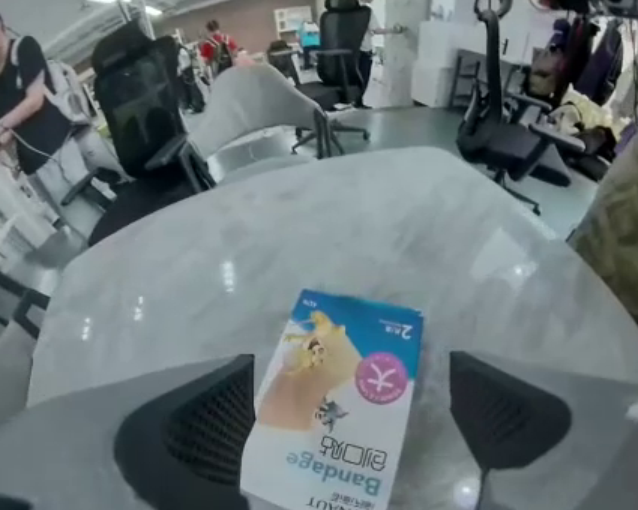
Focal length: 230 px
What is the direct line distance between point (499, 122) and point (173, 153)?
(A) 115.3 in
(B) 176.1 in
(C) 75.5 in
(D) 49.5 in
D

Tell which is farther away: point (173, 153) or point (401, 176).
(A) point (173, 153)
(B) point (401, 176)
A

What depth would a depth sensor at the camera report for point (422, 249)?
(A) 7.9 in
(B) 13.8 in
A

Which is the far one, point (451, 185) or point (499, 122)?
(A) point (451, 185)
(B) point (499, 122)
B

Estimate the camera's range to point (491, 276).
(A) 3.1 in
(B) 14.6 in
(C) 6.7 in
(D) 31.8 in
C

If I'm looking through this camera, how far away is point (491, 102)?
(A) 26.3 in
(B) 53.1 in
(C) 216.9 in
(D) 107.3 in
A

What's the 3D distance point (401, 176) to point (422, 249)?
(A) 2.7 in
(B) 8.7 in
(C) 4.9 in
C

